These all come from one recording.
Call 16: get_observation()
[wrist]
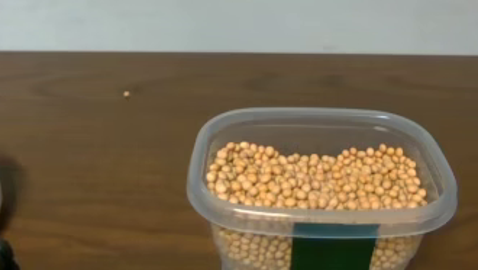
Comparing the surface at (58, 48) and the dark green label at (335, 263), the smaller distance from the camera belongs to the dark green label at (335, 263).
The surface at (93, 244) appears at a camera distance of 0.333m.
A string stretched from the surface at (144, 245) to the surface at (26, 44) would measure 0.409m.
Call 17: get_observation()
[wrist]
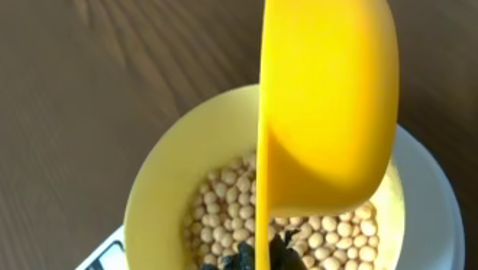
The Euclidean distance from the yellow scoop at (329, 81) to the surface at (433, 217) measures 0.141m.
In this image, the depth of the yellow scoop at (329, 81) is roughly 0.099m.
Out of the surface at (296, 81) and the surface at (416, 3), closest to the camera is the surface at (296, 81).
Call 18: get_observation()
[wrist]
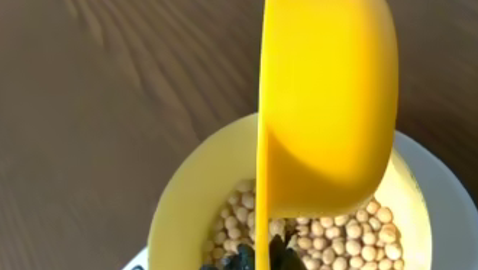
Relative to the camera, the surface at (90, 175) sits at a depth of 0.355m.
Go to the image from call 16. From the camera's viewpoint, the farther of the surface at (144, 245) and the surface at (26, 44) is the surface at (26, 44).
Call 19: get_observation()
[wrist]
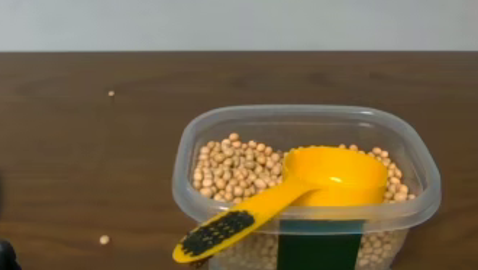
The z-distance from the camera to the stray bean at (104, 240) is 0.335m.
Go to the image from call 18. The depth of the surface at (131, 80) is 0.388m.
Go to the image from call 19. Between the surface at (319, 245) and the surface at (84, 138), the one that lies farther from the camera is the surface at (84, 138).
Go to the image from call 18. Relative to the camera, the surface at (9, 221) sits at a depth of 0.362m.
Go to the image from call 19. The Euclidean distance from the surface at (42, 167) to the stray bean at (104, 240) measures 0.117m.
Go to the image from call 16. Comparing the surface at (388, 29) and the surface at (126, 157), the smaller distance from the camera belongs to the surface at (126, 157).
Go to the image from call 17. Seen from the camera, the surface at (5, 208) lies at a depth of 0.348m.
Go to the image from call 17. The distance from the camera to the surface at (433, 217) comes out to 0.212m.
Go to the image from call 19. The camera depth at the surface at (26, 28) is 0.600m.
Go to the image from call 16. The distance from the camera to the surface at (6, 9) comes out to 0.594m.
